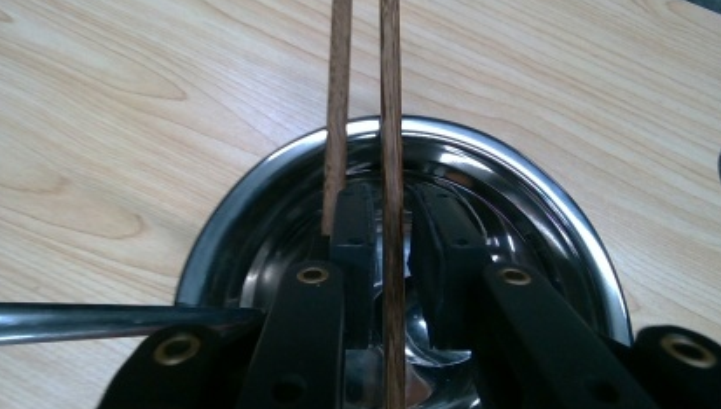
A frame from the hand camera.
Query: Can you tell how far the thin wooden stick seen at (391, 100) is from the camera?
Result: Looks like 10.2 cm.
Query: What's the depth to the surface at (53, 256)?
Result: I'd estimate 16.3 cm.
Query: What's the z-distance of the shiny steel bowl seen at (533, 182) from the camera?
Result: I'd say 11.1 cm.
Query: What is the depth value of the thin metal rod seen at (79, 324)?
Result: 9.3 cm, roughly.
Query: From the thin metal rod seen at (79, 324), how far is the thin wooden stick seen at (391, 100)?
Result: Close to 9.7 cm.
